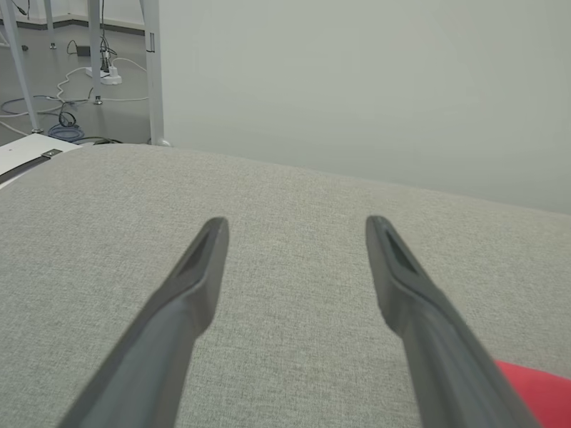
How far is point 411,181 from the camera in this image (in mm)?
727

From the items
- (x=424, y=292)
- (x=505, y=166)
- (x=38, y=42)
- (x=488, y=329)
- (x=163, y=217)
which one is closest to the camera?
(x=424, y=292)

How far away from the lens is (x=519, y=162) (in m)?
0.670

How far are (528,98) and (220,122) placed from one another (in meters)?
0.577

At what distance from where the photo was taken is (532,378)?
236mm

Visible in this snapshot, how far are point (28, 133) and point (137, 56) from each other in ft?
4.070

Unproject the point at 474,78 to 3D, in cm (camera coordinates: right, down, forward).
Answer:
(33.1, -23.8, 59.6)

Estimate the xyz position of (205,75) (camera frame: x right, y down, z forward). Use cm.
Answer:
(-15.5, -27.1, 66.3)

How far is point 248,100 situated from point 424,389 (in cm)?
67.2

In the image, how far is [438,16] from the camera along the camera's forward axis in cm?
55.0

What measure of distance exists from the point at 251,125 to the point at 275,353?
0.549 meters

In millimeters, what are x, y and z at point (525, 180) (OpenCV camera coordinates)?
(482, -69, 688)

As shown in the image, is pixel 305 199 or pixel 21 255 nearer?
pixel 21 255

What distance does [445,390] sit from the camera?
61mm

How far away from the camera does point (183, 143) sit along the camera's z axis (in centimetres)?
75.7

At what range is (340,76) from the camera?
0.628m

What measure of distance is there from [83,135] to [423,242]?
1.309 m

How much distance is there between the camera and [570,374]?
0.836ft

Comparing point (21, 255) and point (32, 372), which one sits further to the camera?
point (21, 255)

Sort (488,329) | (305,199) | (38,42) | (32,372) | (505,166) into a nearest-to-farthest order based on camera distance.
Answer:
(32,372) → (488,329) → (305,199) → (505,166) → (38,42)

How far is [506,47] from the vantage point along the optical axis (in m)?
0.560

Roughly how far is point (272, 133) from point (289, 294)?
49.0cm

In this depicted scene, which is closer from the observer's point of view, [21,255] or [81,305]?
[81,305]
